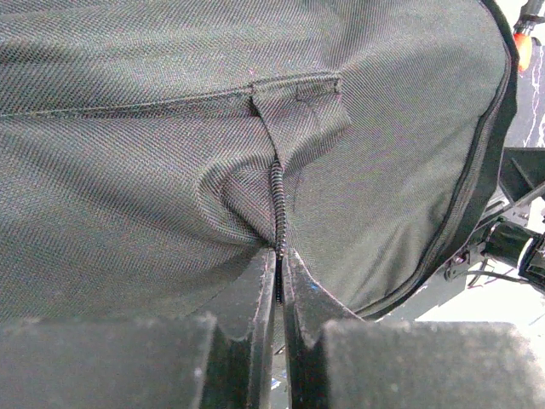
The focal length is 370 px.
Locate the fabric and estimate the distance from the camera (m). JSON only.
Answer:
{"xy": [100, 170], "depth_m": 0.124}

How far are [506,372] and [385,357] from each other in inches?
0.40

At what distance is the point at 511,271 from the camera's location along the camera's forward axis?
2.023 ft

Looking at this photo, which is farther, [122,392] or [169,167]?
[169,167]

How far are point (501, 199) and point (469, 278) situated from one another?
0.133m

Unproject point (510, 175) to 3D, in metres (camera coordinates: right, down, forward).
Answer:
(0.245, -0.030, 0.367)

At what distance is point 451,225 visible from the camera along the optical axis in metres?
0.301

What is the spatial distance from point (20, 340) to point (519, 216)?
0.687m

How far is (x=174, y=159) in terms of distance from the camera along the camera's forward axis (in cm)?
13.2

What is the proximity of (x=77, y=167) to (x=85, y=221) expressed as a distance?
1.8cm

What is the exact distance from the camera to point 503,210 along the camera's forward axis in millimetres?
553

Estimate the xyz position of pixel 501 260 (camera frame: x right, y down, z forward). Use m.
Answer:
(0.342, 0.083, 0.531)

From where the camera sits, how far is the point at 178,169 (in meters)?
0.132

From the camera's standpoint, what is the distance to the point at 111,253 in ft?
0.441

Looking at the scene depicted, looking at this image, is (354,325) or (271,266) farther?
(271,266)

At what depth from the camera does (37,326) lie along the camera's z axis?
0.111 feet

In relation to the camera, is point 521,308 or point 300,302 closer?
point 300,302

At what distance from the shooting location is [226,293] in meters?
0.092
